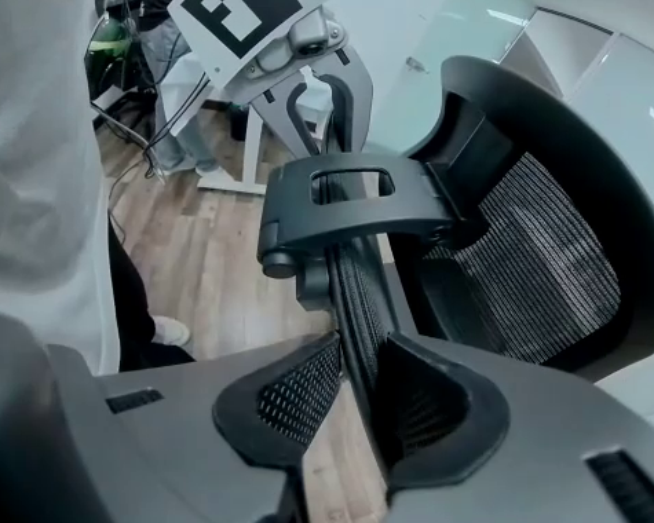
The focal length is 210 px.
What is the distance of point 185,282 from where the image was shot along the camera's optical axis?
0.82 metres

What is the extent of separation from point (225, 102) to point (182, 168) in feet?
2.62

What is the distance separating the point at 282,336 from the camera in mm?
866

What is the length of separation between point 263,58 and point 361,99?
0.09 m

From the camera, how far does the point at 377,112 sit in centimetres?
155.2

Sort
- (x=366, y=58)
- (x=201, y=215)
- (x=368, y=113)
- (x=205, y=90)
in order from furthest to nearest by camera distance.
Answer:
(x=366, y=58) > (x=201, y=215) > (x=205, y=90) > (x=368, y=113)

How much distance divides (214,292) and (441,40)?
90.35 inches

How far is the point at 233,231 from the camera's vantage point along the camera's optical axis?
3.235 ft

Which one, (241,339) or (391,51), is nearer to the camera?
(241,339)

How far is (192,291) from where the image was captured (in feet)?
2.67

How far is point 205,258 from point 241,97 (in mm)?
903

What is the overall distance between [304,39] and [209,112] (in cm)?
187.8

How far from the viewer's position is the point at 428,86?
129.2cm

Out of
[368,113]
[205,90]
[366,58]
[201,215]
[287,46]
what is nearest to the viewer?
[287,46]

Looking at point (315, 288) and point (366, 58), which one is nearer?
point (315, 288)

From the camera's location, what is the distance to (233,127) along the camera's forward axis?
1.23 m

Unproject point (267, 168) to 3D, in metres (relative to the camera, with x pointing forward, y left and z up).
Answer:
(1.263, 0.400, 0.588)

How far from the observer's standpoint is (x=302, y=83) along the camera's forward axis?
12.5cm

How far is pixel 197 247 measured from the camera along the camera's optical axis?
89.4 centimetres

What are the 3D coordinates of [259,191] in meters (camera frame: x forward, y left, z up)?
(1.106, 0.382, 0.374)

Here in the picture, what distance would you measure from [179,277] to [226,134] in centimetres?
108.1

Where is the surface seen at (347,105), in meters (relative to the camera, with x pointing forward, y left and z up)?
(0.151, -0.014, 0.136)

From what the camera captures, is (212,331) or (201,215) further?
(201,215)
